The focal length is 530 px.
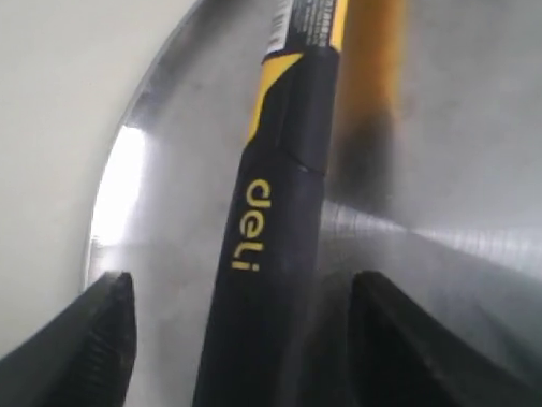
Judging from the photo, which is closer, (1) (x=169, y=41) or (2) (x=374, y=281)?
(2) (x=374, y=281)

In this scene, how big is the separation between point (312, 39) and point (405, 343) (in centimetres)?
9.0

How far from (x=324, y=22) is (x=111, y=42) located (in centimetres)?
16.2

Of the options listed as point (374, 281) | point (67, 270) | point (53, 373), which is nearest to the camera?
point (53, 373)

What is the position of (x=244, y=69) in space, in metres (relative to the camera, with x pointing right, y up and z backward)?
(-0.011, 0.053, -0.207)

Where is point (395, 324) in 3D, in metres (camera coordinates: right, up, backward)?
(0.021, -0.021, -0.095)

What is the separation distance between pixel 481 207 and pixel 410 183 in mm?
21

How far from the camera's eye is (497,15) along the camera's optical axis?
0.16 meters

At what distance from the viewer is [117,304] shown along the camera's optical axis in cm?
10.2

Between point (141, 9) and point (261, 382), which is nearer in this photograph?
point (261, 382)

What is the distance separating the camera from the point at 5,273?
0.27 m

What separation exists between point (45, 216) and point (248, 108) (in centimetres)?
13.0

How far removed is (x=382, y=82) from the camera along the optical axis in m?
0.18

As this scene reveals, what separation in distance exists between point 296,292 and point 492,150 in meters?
0.07

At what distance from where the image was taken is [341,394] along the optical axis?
11.0 centimetres

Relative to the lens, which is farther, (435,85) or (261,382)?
(435,85)

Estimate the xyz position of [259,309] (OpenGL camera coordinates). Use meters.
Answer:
(-0.003, -0.025, -0.126)

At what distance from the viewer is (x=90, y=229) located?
0.709 ft

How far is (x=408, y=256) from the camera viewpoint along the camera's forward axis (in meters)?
0.16

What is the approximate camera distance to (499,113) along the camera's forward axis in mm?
157

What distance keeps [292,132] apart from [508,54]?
7.2 cm

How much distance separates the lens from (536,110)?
153 mm

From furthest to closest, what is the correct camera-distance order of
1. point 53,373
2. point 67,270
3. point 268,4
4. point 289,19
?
point 67,270, point 268,4, point 289,19, point 53,373
